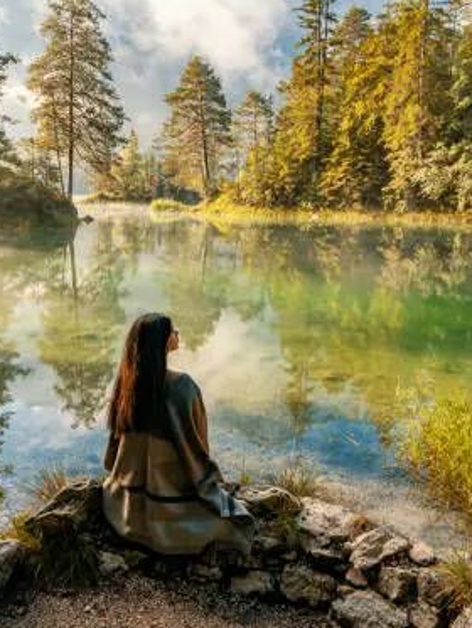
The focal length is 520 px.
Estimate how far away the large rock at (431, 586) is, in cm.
329.5
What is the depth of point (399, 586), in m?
3.393
